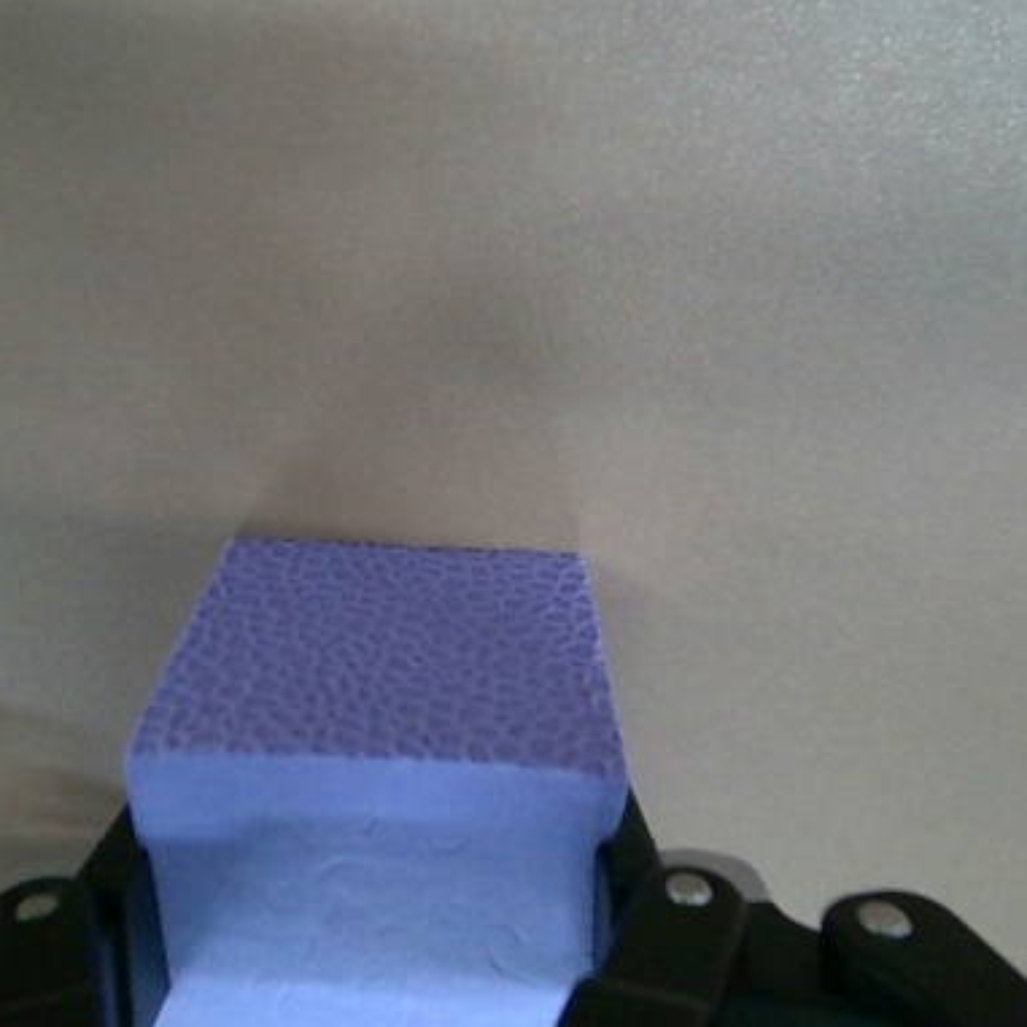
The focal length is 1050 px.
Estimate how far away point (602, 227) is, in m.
0.158
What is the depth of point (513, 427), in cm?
16.9
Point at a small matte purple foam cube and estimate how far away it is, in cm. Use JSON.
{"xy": [376, 758], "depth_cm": 11.9}
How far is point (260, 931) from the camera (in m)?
0.126
